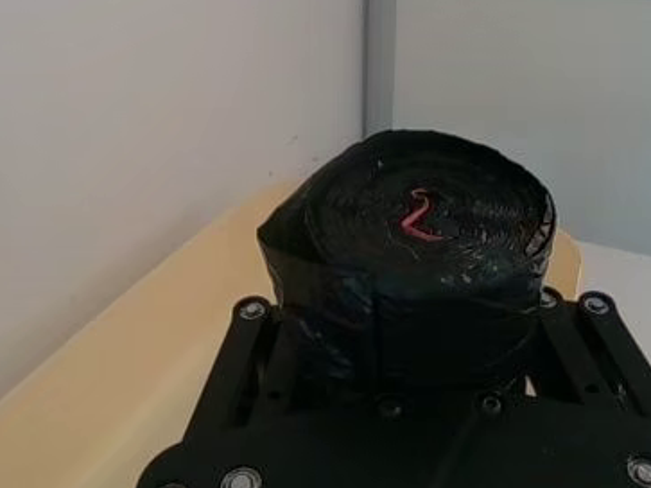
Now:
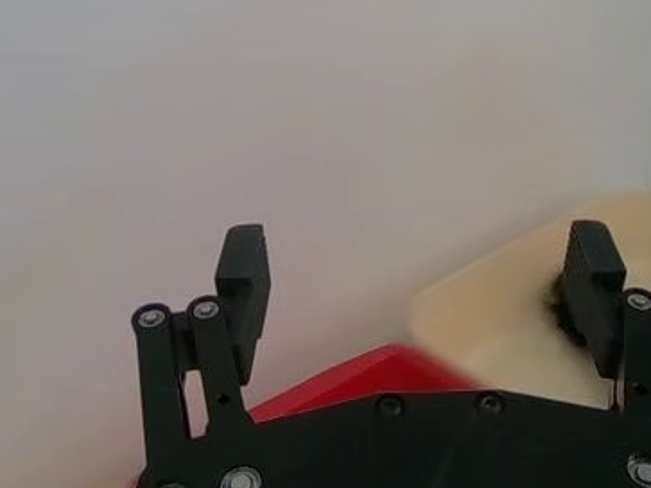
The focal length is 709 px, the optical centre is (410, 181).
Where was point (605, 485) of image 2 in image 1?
on the gripper
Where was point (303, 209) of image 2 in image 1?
out of view
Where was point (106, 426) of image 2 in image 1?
out of view
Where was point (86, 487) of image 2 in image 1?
out of view
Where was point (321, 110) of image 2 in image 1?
out of view
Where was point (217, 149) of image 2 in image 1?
out of view
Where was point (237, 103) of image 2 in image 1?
out of view
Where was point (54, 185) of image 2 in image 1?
out of view
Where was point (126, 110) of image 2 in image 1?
out of view
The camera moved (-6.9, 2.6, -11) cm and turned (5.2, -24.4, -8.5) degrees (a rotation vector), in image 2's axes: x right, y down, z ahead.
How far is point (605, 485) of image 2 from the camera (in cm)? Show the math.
Match in image 1: it moves with the camera, so can't triangulate
Depth by eye ≈ 10.6 cm
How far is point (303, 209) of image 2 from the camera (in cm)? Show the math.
Match in image 1: out of view, so can't triangulate
Depth by eye ≈ 47.9 cm
